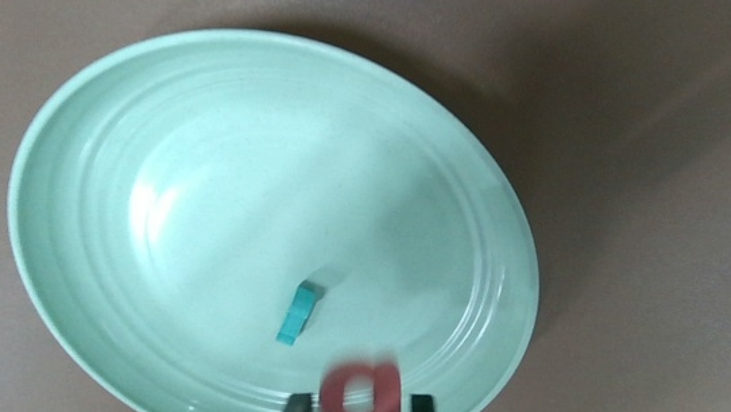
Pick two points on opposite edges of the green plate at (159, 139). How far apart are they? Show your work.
True size ≈ 18.7 cm
Edge pixels: (8, 205), (538, 286)
Size in pixels = √((538 − 8)² + (286 − 205)²) = 536 px
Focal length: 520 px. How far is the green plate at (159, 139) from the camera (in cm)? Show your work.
Distance = focal length × true size / size in pixels = 520 × 18.7 / 536 = 18.1 cm
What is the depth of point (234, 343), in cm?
23.8
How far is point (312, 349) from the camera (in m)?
0.24
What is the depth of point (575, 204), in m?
0.20
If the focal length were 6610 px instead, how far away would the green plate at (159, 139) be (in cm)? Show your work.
Distance = focal length × true size / size in pixels = 6610 × 18.7 / 536 = 230.6 cm
